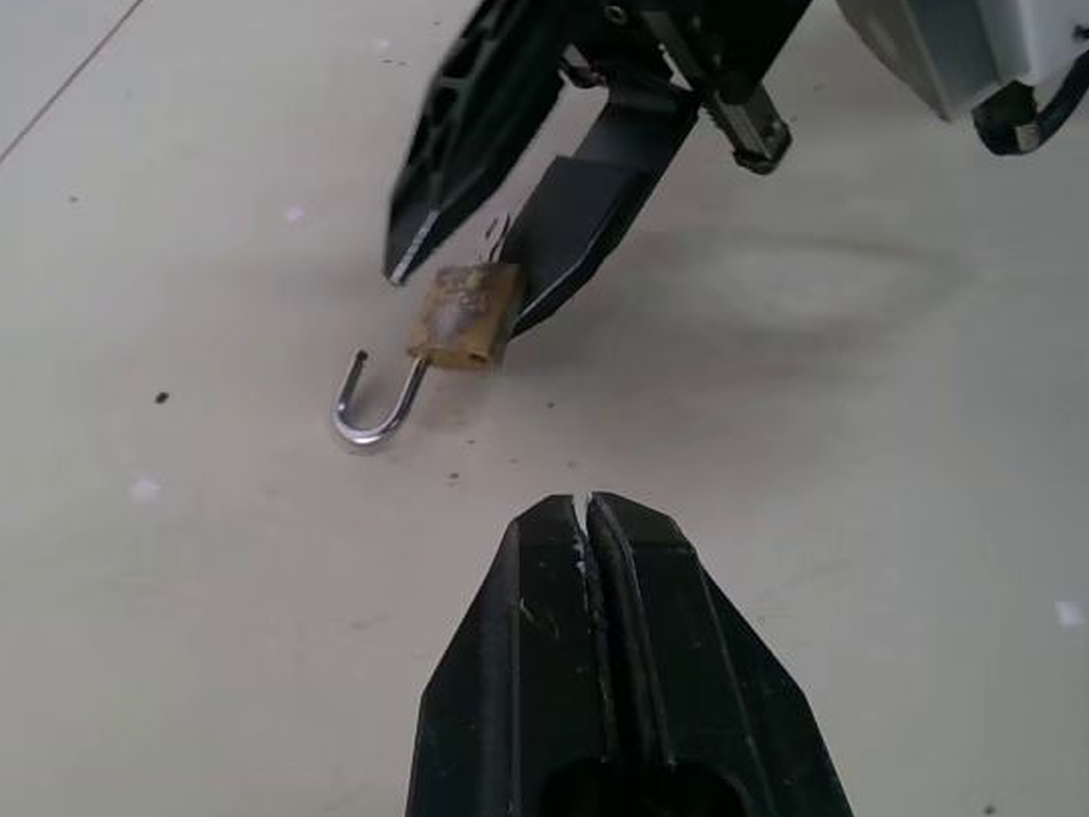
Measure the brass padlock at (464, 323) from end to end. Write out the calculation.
True size: about 2.5 cm
Opposite edges: (449, 369), (484, 264)
Size in the image = sqrt((484 - 449)^2 + (369 - 264)^2) = 111 px
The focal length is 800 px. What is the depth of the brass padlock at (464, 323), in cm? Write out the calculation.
Distance from the camera = focal length * true size / size in the image = 800 * 2.5 / 111 = 18.0 cm
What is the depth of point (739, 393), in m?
0.18
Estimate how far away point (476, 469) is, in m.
0.17
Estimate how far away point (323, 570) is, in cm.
16.0
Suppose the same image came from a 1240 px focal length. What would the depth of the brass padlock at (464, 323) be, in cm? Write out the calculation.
Distance from the camera = focal length * true size / size in the image = 1240 * 2.5 / 111 = 27.9 cm
